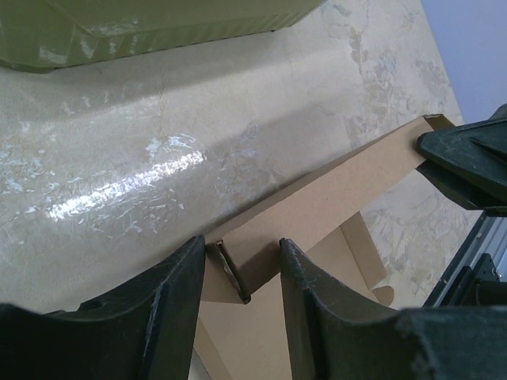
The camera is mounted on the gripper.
### whats the distance gripper tips -> the box at (x=240, y=338)
The gap is 16.4 centimetres.

